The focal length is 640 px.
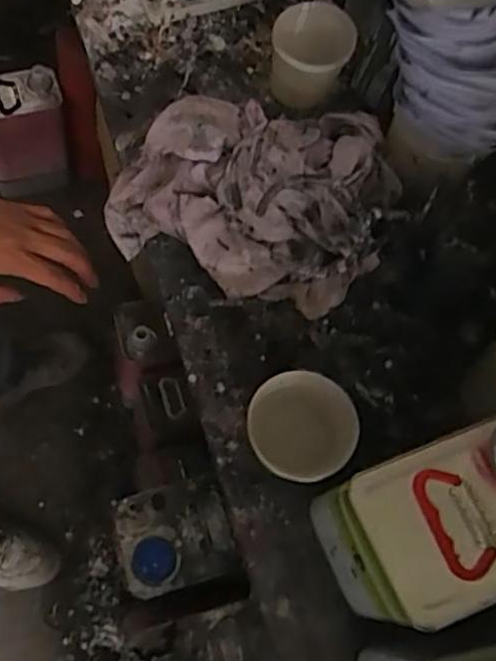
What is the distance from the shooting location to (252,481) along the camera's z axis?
63.4 cm

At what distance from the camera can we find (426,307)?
722 mm

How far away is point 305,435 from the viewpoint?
571 millimetres

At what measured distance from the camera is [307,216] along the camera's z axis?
61.6cm

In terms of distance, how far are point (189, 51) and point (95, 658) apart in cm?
102.6

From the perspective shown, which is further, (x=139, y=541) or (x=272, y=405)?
(x=139, y=541)

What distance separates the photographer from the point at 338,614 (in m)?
0.610

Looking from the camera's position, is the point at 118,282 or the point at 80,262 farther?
the point at 118,282

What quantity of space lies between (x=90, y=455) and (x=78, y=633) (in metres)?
0.316

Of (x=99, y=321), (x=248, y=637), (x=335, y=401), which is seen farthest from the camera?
(x=99, y=321)

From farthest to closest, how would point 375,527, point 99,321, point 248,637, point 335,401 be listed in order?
point 99,321
point 248,637
point 335,401
point 375,527

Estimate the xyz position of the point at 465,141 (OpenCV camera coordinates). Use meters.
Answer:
(0.199, -0.179, 0.626)

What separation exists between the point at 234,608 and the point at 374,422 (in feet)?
0.876

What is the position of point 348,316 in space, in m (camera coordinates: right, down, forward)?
(0.103, -0.016, 0.711)

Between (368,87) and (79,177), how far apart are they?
0.781 meters

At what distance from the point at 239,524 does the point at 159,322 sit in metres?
0.552

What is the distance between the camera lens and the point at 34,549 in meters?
1.158

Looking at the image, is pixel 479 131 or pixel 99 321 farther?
pixel 99 321

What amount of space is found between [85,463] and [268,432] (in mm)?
799

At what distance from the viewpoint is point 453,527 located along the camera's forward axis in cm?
49.7

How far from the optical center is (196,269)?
691 mm

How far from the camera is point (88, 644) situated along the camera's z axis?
1164 millimetres

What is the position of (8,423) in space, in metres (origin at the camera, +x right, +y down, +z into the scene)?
(-0.488, 0.188, 1.264)
